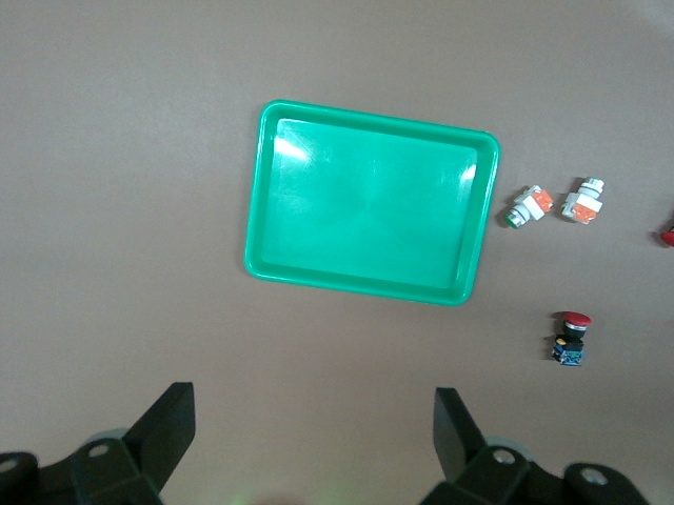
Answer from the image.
Q: In the picture, would the green tray at pixel (371, 204) be moved right or left to get to the red cap at pixel (579, 320)?
A: right
B: left
A: A
Q: Is the green tray at pixel (371, 204) thinner than 200 mm across?
A: Yes
B: No
A: B
Q: Toward the red cap at pixel (579, 320) in the image: is the green tray at pixel (371, 204) moved up or down?
A: up
B: down
A: B
